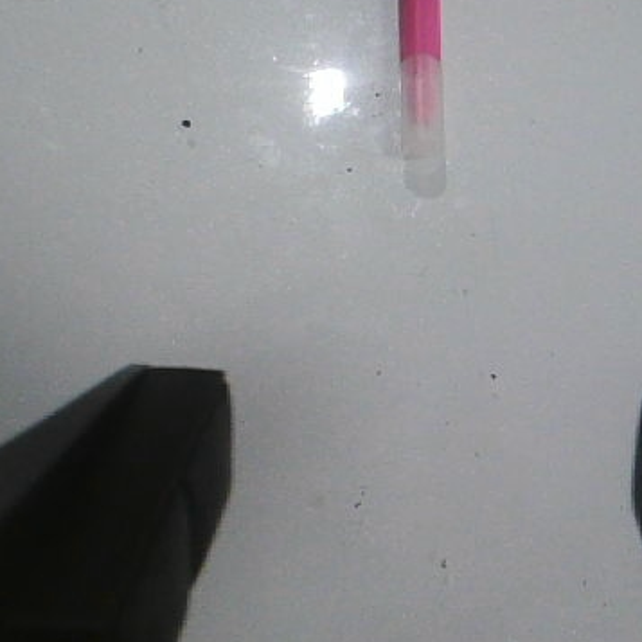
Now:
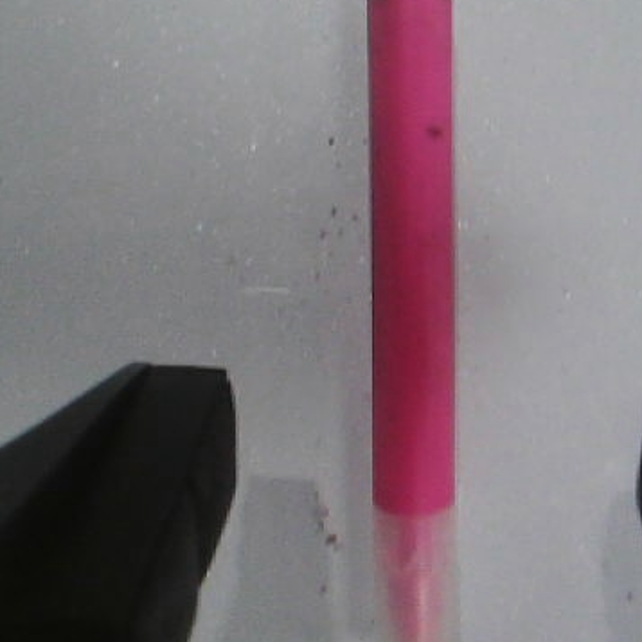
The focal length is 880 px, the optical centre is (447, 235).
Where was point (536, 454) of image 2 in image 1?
[484, 57]
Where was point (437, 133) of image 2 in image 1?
out of view
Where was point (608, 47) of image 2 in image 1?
out of view
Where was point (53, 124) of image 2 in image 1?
out of view
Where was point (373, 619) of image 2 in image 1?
[401, 131]
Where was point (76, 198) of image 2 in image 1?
out of view
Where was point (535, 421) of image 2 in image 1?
[483, 43]
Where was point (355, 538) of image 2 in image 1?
[391, 93]
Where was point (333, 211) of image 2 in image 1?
out of view
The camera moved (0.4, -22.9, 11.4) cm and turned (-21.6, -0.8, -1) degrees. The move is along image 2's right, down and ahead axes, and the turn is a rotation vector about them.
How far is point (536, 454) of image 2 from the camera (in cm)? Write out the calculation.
In image 1: (484, 57)
Lens distortion: small
With the camera's turn undone = (484, 57) rotated by (21.6, 0.8, 1) degrees = (511, -337)
Parallax in y = -337 - 454 = -791 px
Pixels from centre = -337 - 235 = -572 px
Depth = (focal length * move down - pixels from centre * move ahead) / parallax = (880 * (-22.9) - (-572) * 11.4) / (-791) = (-20152 - (-6520.8)) / (-791) = -13631.2 / (-791) = 17.2 cm
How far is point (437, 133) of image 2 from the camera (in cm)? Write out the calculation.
In image 1: out of view, so can't triangulate
Estimated depth ~ 16.3 cm
